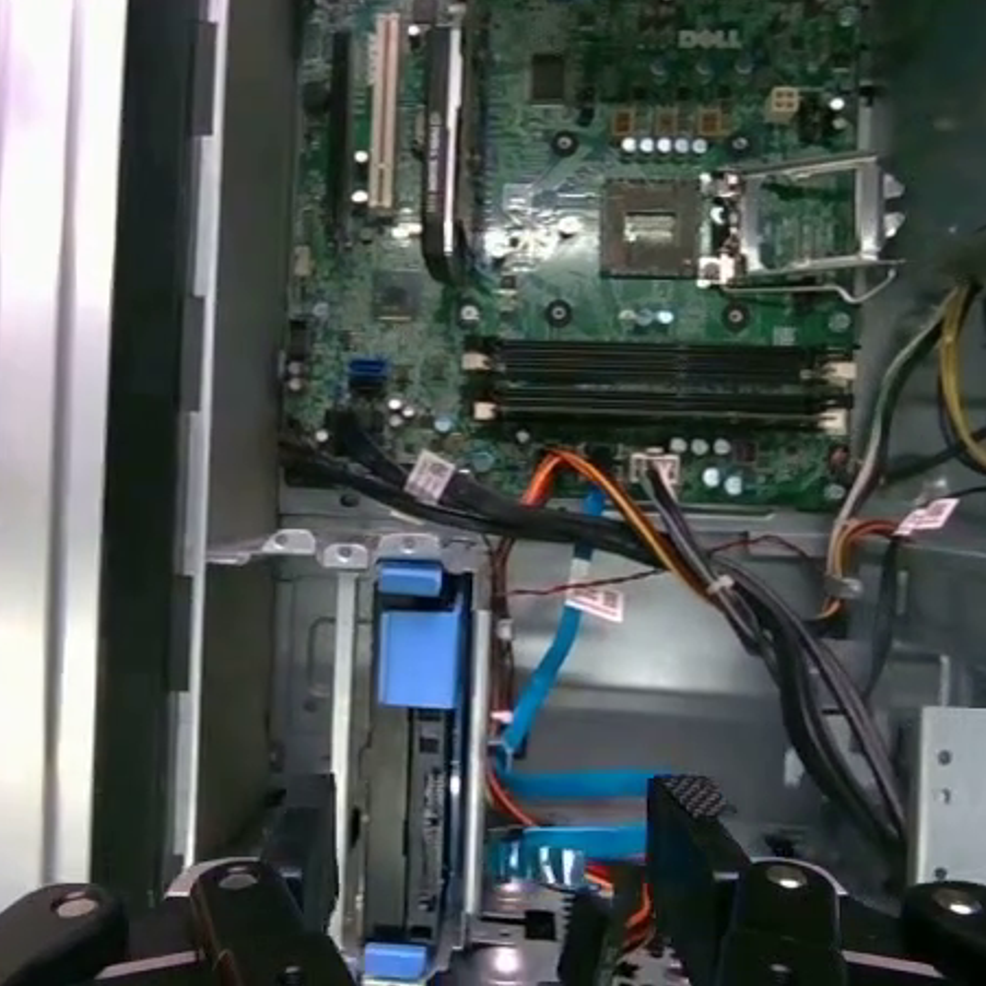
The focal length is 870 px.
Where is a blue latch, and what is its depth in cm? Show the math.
Pixel: (423, 637)
Opposite edges: (421, 562), (421, 709)
Apparent size = 709 − 562 = 147 px
Actual size ≈ 4.1 cm
Distance = focal length × actual size / apparent size = 870 × 4.1 / 147 = 24.3 cm
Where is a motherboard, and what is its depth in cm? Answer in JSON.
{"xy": [582, 162], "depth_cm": 38.0}
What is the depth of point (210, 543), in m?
0.245
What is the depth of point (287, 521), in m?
0.393
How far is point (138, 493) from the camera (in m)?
0.232
